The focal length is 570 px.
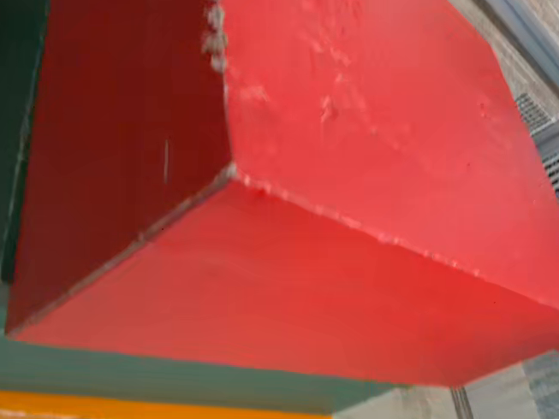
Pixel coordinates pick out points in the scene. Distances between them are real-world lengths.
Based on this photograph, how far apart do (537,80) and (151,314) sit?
0.766 metres

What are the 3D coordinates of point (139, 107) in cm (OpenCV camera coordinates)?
(-4.6, -3.4, 20.2)

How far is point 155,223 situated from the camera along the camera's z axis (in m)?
0.176

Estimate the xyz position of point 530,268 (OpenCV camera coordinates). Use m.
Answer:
(0.130, 0.029, 0.288)

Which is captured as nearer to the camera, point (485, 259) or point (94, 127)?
point (94, 127)

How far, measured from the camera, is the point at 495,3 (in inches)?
24.40

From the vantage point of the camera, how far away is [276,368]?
0.968ft

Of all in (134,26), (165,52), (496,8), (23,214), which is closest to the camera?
(165,52)

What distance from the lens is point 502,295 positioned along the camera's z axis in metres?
0.265

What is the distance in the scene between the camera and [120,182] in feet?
0.647

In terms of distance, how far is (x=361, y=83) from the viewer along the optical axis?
23.4cm

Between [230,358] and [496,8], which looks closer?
[230,358]

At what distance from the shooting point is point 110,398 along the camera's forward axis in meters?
0.370

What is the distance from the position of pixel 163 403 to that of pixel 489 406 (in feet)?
2.435

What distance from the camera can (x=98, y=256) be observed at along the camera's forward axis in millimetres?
194

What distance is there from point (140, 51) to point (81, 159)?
0.043 m

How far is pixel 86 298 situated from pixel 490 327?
202mm

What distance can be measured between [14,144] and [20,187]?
27 mm

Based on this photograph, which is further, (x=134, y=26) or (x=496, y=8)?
(x=496, y=8)

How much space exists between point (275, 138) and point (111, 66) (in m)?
0.086

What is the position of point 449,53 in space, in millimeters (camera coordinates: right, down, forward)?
(108, -93, 344)

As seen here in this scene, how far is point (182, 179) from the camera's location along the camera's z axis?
0.565ft

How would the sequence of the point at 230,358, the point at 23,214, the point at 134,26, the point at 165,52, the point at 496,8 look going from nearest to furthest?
the point at 165,52, the point at 134,26, the point at 23,214, the point at 230,358, the point at 496,8
